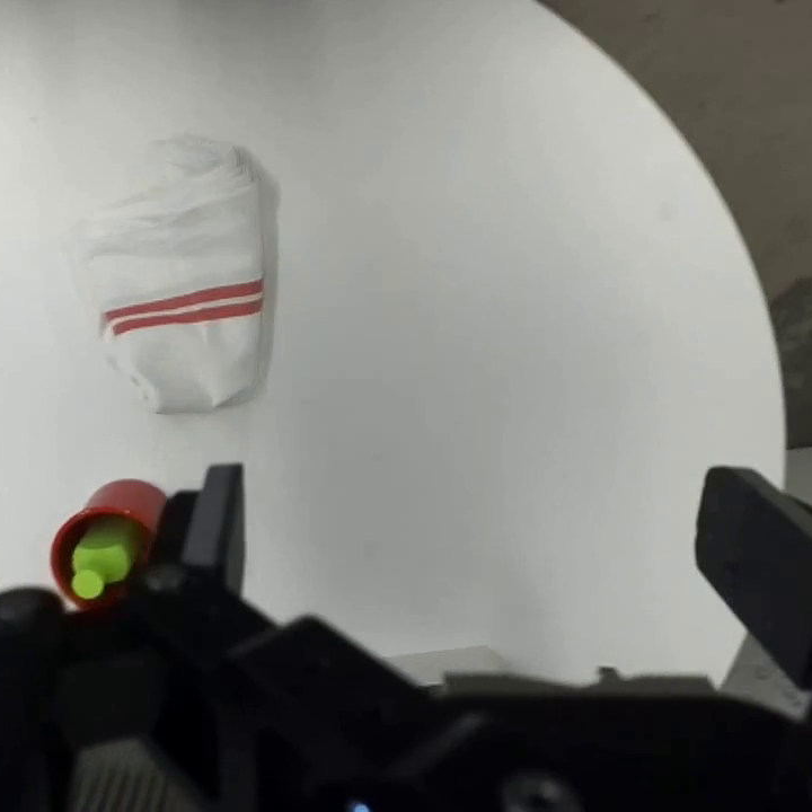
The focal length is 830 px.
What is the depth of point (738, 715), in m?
0.094
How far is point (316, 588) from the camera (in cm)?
71.0
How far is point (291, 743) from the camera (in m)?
0.091
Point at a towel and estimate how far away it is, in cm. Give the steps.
Position in the image: (193, 248)
Endpoints: (170, 138), (182, 413)
Span in pixels = √((182 − 170)² + (413 − 138)²) = 275 px
Physical span ≈ 20.9 cm
Depth = focal length × physical span / span in pixels = 830 × 20.9 / 275 = 63.1 cm
